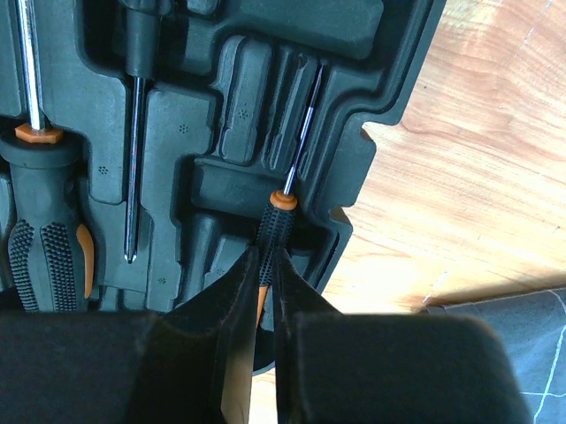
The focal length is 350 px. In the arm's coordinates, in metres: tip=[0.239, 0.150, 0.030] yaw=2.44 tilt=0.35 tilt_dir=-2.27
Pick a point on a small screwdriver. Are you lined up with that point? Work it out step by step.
Small screwdriver: at (277, 225)
Where the gripper would land: (267, 224)
Gap right in the picture ≈ 0.006 m
Gap up in the picture ≈ 0.015 m
Picture right, in the arm's axes = (cos(yaw), sin(yaw)) = (cos(2.44), sin(2.44)) = (-0.764, 0.645)
Picture up, in the arm's axes = (-sin(yaw), cos(yaw)) = (-0.645, -0.764)
Move = gap right × picture right + gap up × picture up = 0.006 × (-0.764, 0.645) + 0.015 × (-0.645, -0.764) = (-0.014, -0.008) m
Target = tip + move = (0.239, 0.150) + (-0.014, -0.008) = (0.225, 0.142) m
Distance to move = √((-0.014)² + (-0.008)²) = 0.016 m
Lined up (within 0.02 m)? 0.016 < 0.02, so yes
